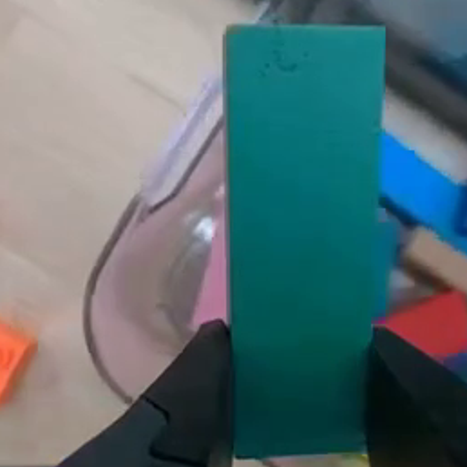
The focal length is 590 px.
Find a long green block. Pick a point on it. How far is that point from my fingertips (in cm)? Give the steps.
Where the fingertips would meet: pixel (299, 346), depth ≈ 10.9 cm
Long green block: pixel (303, 69), depth ≈ 8.2 cm
Ahead = object depth - fingertip depth = 8.2 - 10.9 = -2.7 cm
Right of the fingertips ≈ -0.2 cm
Down from the fingertips ≈ -4.3 cm
Straight-line distance = √(ahead² + right² + down²) = √((-2.7)² + (-0.2)² + (-4.3)²) = 5.1 cm
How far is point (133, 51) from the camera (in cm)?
26.8
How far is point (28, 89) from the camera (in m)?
0.265
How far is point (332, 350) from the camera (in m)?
0.092
